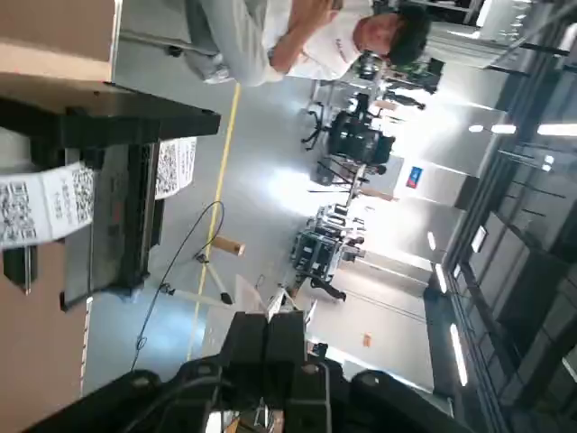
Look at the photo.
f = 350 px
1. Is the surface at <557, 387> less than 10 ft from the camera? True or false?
false
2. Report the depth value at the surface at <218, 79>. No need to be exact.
5 ft
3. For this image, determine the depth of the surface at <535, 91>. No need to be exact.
18 ft
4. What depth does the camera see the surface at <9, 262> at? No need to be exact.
1 ft
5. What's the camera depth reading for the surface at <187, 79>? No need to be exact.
6 ft
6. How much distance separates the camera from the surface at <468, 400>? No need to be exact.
16 ft
